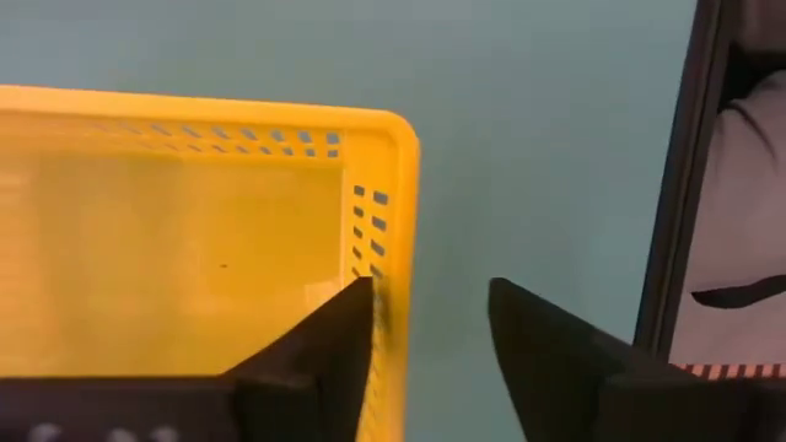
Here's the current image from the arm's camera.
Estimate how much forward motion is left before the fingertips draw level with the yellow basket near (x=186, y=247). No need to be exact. Still 0.04 m.
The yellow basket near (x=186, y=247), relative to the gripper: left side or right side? Left!
